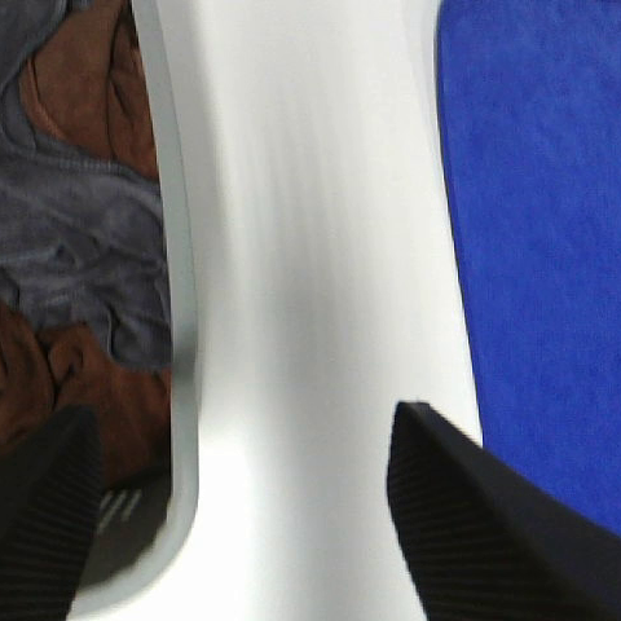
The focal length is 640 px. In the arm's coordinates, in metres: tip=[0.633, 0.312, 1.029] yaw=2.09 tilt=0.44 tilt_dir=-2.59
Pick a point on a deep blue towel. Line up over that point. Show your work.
Deep blue towel: at (547, 83)
Spot straight below the gripper: (236, 366)
Gap right in the picture ~ 0.208 m
Gap up in the picture ~ 0.196 m
Picture right, in the arm's axes = (cos(yaw), sin(yaw)) = (cos(2.09), sin(2.09)) = (-0.496, 0.868)
Picture up, in the arm's axes = (-sin(yaw), cos(yaw)) = (-0.868, -0.496)
Move = gap right * picture right + gap up * picture up = 0.208 * (-0.496, 0.868) + 0.196 * (-0.868, -0.496) = (-0.273, 0.083) m
Goal = tip + move = (0.633, 0.312) + (-0.273, 0.083) = (0.360, 0.395) m
Length of the move = sqrt((-0.273)**2 + 0.083**2) = 0.285 m
Lined up before the move (within 0.02 m)? 0.285 >= 0.02, so no
